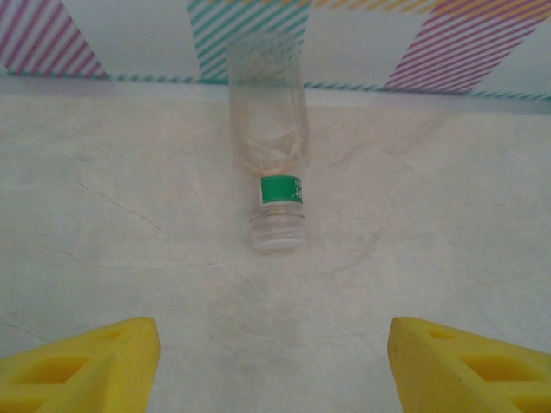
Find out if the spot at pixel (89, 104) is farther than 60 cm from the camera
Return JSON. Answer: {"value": false}
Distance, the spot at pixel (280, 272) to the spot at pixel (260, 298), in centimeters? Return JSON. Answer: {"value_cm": 2.5}
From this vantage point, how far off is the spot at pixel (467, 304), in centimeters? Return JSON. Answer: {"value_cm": 27.5}
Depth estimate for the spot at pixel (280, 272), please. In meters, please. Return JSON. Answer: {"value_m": 0.270}
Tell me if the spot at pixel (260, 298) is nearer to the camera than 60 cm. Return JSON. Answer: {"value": true}
